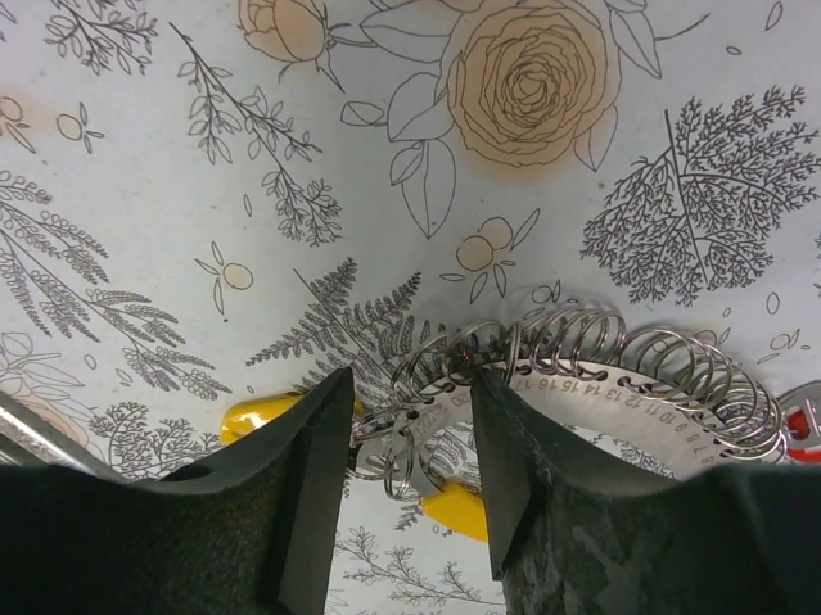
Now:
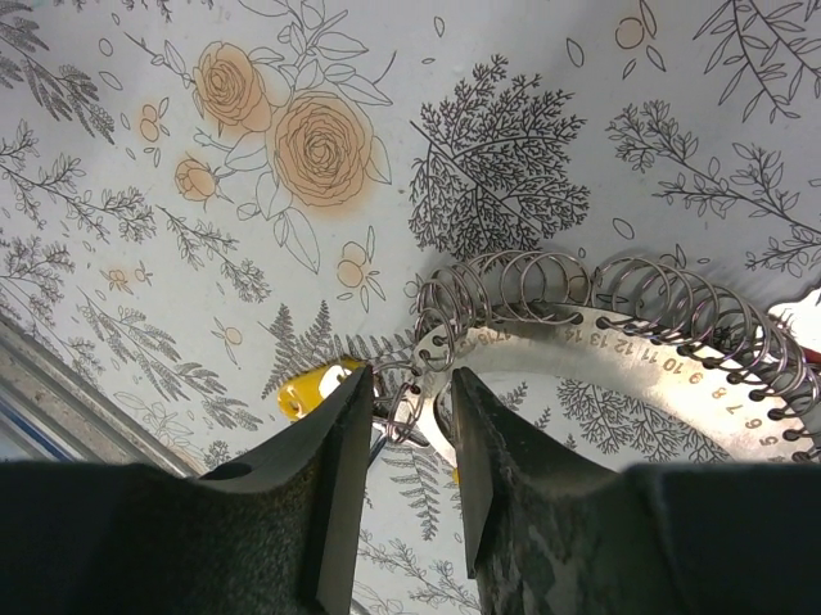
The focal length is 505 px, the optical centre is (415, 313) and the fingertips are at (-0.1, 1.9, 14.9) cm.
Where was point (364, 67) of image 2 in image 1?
[658, 10]
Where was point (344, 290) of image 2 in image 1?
[456, 270]
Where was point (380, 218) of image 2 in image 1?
[556, 205]
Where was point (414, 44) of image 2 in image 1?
[732, 20]
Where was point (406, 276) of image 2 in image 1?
[545, 279]
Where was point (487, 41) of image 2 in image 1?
[804, 67]
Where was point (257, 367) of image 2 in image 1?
[260, 326]
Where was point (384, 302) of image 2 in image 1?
[500, 298]
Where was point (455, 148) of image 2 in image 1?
[690, 165]
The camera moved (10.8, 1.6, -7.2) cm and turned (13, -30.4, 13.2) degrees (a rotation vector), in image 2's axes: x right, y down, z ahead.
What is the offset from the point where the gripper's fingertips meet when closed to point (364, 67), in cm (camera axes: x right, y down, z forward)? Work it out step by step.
Same point in image 1: (658, 10)
Lens distortion: small
With the camera's turn undone = (658, 10) rotated by (-13, 30.4, -13.2) degrees = (957, -44)
Parallax in x = 957 - 364 = 593 px
Pixels from centre = 957 - 415 = 542 px
Depth = (focal length · move right - pixels from centre · move ahead) / parallax = (505 · 10.8 - 542 · (-7.2)) / 593 = (5454 - (-3902.4)) / 593 = 9356.4 / 593 = 15.8 cm
Right of the camera = (x - centre x) · depth / focal length = (364 - 415) · 15.8 / 505 = -1.6 cm
Down from the camera = (y - centre y) · depth / focal length = (67 - 313) · 15.8 / 505 = -7.7 cm
Offset = (right, down, depth) - fingertips = (-1.6, -7.7, 15.8) - (-0.1, 1.9, 14.9) = (-1.5, -9.6, 0.9) cm
Is that point where the fingertips would close? no
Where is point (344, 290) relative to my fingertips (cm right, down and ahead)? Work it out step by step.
Same point in image 1: (456, 270)
Lens distortion: small
With the camera's turn undone = (456, 270) rotated by (-13, 30.4, -13.2) degrees = (769, 344)
Parallax in x = 769 - 344 = 425 px
Pixels from centre = 769 - 415 = 354 px
Depth = (focal length · move right - pixels from centre · move ahead) / parallax = (505 · 10.8 - 354 · (-7.2)) / 425 = (5454 - (-2548.8)) / 425 = 8002.8 / 425 = 18.8 cm
Right of the camera = (x - centre x) · depth / focal length = (344 - 415) · 18.8 / 505 = -2.6 cm
Down from the camera = (y - centre y) · depth / focal length = (290 - 313) · 18.8 / 505 = -0.9 cm
Offset = (right, down, depth) - fingertips = (-2.6, -0.9, 18.8) - (-0.1, 1.9, 14.9) = (-2.5, -2.8, 3.9) cm
Is that point where the fingertips would close? no
